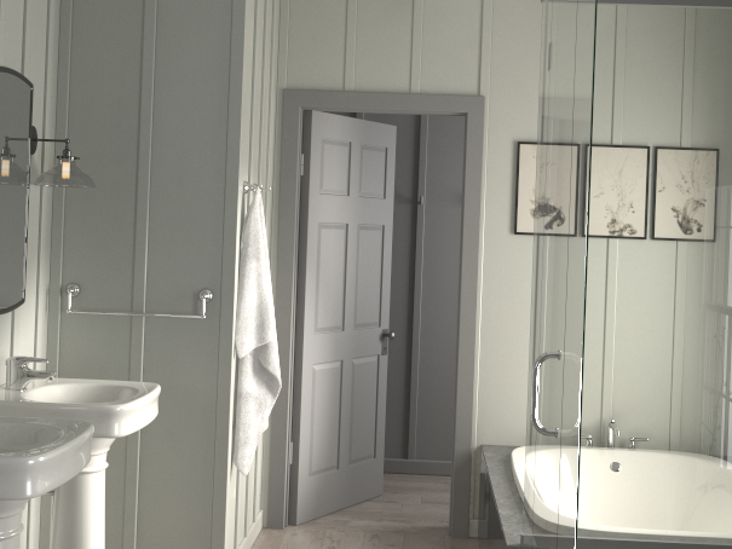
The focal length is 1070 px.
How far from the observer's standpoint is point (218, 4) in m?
4.31

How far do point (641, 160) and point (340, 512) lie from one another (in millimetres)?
3751

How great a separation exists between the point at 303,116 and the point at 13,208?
1850 mm

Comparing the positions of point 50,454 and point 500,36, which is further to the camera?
point 500,36

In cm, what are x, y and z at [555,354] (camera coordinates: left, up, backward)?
(-50, -21, -282)

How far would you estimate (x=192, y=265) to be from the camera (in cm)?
437

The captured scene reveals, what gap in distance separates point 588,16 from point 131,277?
247 centimetres

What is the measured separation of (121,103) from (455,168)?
8.97ft

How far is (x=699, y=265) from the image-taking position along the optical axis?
2.42 metres

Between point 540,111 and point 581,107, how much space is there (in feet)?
3.22

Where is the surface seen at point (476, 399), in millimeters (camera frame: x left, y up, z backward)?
(-547, -620, -5338)

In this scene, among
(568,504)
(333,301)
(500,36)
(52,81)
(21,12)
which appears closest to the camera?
(568,504)

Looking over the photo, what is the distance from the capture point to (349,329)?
227 inches

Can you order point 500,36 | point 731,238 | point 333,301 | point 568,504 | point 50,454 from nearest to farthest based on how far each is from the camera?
point 731,238
point 568,504
point 50,454
point 500,36
point 333,301

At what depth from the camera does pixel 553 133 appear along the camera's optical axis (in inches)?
124

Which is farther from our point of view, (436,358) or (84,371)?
(436,358)

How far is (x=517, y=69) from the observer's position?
5.26 metres

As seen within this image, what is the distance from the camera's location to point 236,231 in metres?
4.34

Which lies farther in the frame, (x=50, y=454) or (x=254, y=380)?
(x=254, y=380)

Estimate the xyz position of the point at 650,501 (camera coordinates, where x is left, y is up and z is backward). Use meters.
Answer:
(-0.65, -0.52, -2.45)

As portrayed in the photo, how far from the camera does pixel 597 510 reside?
8.06ft

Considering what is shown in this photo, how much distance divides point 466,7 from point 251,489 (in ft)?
8.41

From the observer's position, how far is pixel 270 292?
4525 millimetres
